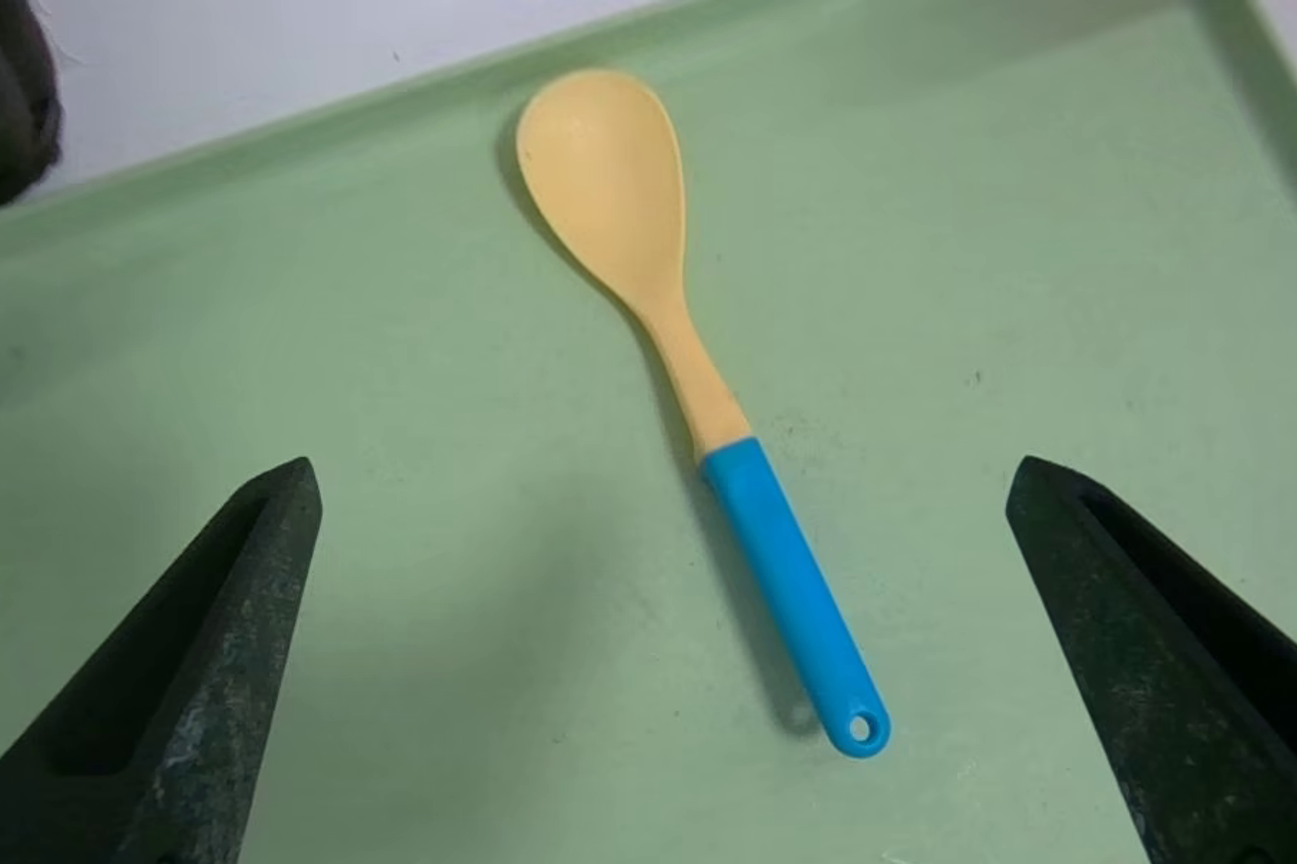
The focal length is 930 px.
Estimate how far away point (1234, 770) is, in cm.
7.6
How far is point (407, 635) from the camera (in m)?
0.221
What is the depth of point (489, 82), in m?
0.242
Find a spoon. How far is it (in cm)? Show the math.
Pixel: (700, 394)
Edge pixels: (564, 76), (855, 757)
Span in pixels = √((855 − 564)² + (757 − 76)²) = 741 px
Real span ≈ 18.5 cm
Depth = focal length × real span ÷ span in pixels = 930 × 18.5 ÷ 741 = 23.2 cm
